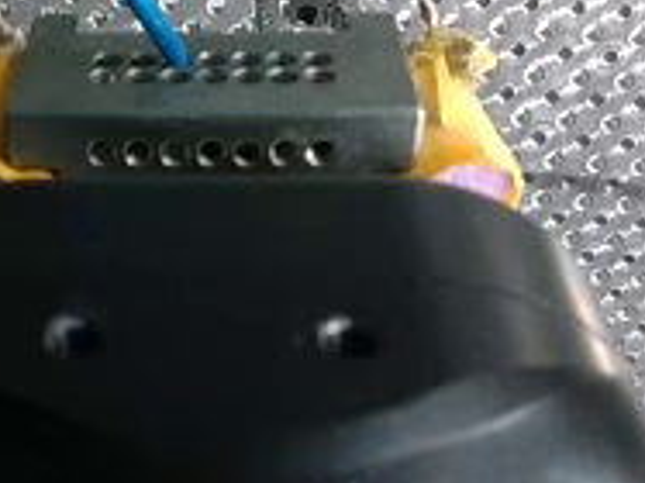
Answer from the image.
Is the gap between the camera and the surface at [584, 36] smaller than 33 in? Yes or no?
yes
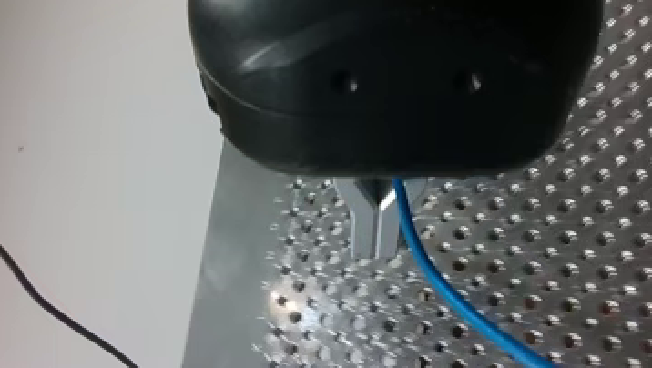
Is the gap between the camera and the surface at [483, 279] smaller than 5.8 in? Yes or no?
no
